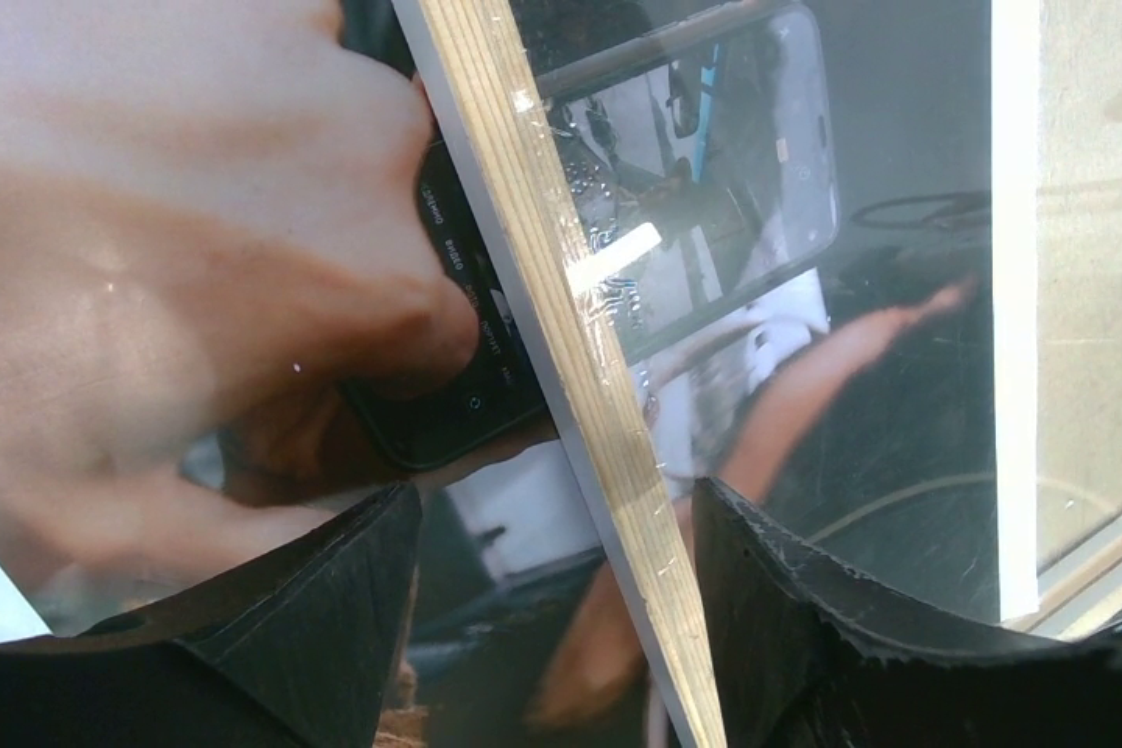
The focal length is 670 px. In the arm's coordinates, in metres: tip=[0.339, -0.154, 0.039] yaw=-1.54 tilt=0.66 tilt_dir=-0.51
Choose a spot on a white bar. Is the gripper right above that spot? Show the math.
White bar: pixel (1015, 35)
Where the gripper would land: (526, 455)
Error right in the image ≈ 0.147 m
Error up in the image ≈ 0.108 m
Image right, in the arm's axes = (cos(yaw), sin(yaw)) = (cos(-1.54), sin(-1.54)) = (0.031, -1.000)
Image up, in the arm's axes = (-sin(yaw), cos(yaw)) = (1.000, 0.031)
Move = error right × image right + error up × image up = 0.147 × (0.031, -1.000) + 0.108 × (1.000, 0.031) = (0.113, -0.144) m
Goal = tip + move = (0.339, -0.154) + (0.113, -0.144) = (0.452, -0.298) m
Distance to move = √(0.113² + (-0.144)²) = 0.183 m
Lined up (within 0.02 m)? 0.183 ≥ 0.02, so no
